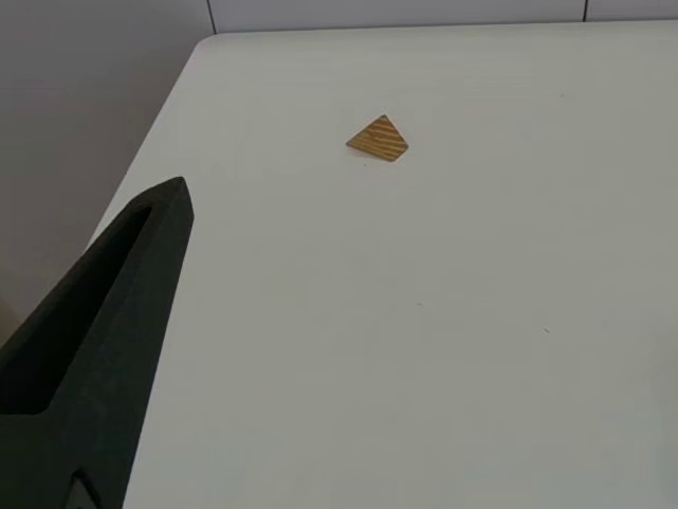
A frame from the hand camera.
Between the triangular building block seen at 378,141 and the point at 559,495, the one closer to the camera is the point at 559,495.
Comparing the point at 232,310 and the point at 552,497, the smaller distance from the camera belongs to the point at 552,497.
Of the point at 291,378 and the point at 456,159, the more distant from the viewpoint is the point at 456,159.
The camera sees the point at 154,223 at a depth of 107 mm.
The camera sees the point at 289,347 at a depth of 417 mm.
